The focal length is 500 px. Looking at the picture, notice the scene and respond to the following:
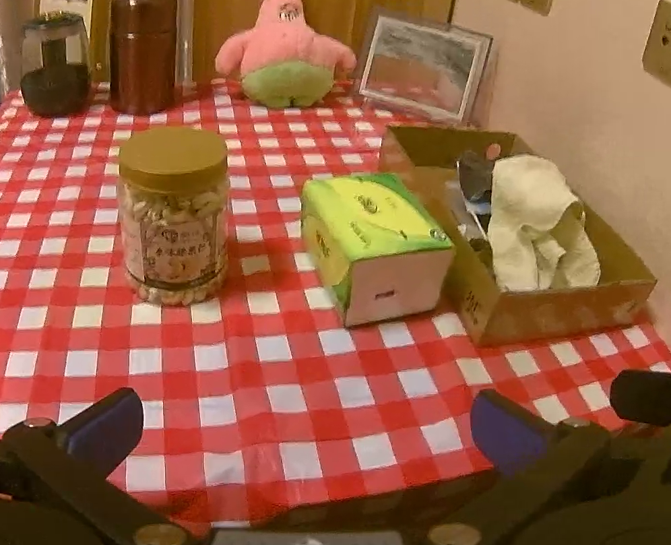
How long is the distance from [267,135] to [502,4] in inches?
18.10

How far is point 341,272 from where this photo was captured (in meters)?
0.414

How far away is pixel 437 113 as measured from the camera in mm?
811

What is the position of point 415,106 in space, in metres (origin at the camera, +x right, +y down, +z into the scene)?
(0.138, -0.282, 0.822)

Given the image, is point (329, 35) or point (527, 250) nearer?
point (527, 250)

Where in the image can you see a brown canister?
[143, 54]

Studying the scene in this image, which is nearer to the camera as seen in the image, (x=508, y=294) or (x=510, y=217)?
(x=508, y=294)

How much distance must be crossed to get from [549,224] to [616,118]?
0.206 meters

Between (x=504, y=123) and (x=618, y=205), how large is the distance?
29.1cm

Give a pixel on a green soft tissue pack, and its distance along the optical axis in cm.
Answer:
[375,242], 39.8 cm

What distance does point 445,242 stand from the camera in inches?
16.40

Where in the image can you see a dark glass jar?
(55, 67)

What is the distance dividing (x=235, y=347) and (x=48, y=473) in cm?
33.6

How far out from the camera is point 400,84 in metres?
0.817

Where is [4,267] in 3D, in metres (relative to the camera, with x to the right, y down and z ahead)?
(-0.334, -0.005, 0.430)

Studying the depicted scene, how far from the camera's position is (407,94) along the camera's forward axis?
819mm

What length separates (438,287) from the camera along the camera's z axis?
0.443 meters

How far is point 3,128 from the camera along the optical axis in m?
0.648

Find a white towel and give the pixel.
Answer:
(537, 222)

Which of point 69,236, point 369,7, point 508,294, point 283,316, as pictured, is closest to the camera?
point 508,294

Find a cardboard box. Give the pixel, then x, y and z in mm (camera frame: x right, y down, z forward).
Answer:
(557, 310), at (203, 34, 428)

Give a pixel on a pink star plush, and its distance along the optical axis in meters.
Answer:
(284, 47), 0.730 meters

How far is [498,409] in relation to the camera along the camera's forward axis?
12.2cm
